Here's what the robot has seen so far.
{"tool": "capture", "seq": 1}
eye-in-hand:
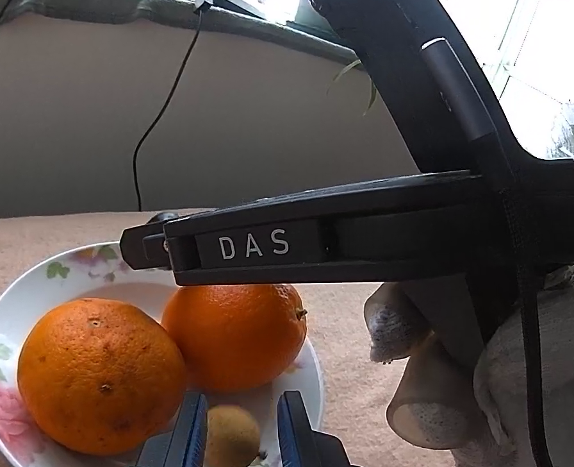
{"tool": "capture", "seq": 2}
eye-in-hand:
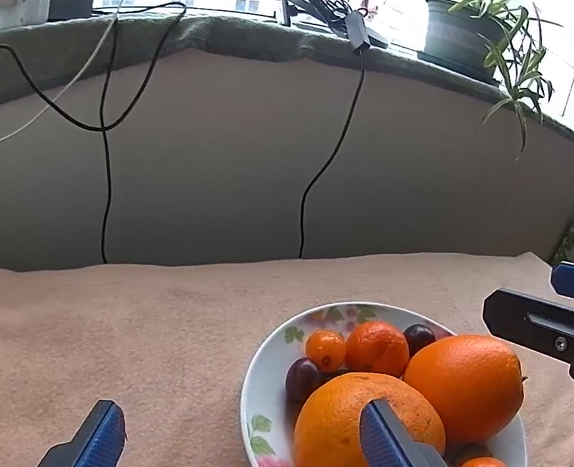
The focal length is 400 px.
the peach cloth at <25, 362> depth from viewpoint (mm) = 200
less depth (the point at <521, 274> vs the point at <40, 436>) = point at <40, 436>
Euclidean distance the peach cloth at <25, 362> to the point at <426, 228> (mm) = 548
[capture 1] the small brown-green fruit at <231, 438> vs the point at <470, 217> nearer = point at <470, 217>
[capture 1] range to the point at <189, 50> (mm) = 392
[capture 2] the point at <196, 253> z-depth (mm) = 470
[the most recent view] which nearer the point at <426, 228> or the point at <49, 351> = point at <49, 351>
